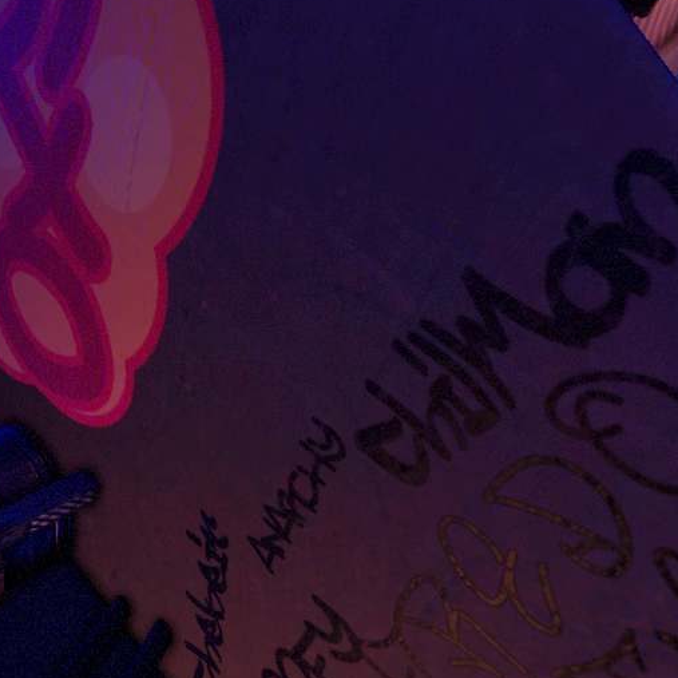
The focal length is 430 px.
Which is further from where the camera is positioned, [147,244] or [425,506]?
[147,244]

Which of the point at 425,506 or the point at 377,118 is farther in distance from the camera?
the point at 425,506

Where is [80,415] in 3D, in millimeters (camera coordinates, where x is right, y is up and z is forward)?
(-1992, -584, 3508)

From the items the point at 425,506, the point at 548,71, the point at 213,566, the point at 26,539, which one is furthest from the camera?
the point at 26,539

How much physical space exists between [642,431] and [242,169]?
82.8 inches

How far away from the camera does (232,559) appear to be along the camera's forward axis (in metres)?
2.88

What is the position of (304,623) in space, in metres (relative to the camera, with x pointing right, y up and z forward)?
(-0.20, -1.69, 2.64)

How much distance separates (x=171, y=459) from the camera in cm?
300

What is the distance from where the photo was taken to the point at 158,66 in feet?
7.69

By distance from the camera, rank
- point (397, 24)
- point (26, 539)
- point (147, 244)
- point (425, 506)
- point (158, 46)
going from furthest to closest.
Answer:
point (26, 539) > point (147, 244) > point (158, 46) > point (425, 506) > point (397, 24)

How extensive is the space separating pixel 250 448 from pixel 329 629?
112 centimetres

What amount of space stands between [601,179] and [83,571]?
4832mm

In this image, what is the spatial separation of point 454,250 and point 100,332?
259cm

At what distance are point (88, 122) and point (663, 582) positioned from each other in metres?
3.77

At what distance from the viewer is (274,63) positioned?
196 cm

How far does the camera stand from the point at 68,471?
3791 millimetres

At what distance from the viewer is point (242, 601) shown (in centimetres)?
291

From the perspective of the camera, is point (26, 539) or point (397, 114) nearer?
point (397, 114)

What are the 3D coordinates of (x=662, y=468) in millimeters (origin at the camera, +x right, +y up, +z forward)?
(1161, -462, 1473)

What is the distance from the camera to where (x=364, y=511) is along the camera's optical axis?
7.31 feet

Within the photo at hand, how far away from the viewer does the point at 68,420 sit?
3.62 m

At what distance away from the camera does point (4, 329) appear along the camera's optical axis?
12.7ft

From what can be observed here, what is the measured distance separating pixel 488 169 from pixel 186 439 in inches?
94.5
